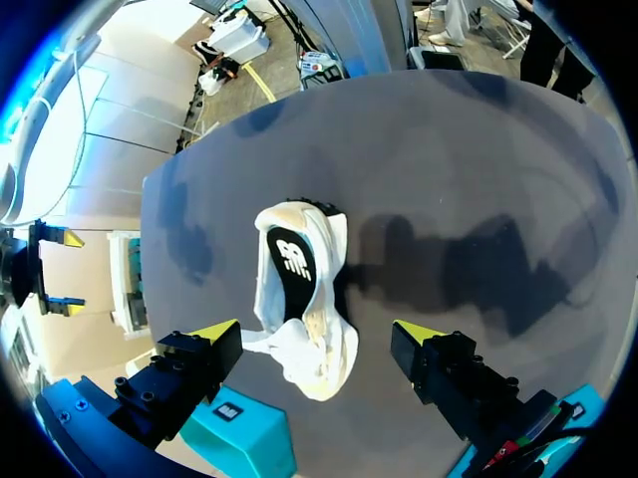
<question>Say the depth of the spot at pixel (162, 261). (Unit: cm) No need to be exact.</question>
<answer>52 cm</answer>
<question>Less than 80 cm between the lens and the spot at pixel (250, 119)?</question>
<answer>yes</answer>
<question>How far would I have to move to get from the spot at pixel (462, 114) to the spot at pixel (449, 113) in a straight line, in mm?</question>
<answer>22 mm</answer>
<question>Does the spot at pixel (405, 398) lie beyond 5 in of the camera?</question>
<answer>yes</answer>
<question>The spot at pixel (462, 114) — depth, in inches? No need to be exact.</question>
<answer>9 in</answer>
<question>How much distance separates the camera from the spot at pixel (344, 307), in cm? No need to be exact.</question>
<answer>29 cm</answer>
